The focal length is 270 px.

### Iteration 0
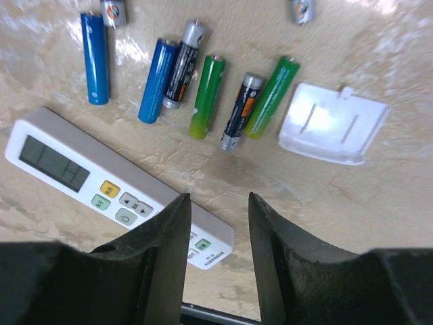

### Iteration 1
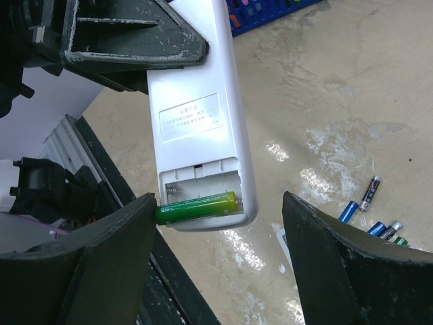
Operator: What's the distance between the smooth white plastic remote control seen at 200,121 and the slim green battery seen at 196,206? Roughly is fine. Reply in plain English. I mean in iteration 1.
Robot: Roughly 0.04 m in a straight line.
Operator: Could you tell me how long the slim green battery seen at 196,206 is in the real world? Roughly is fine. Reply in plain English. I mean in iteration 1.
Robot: close to 0.05 m
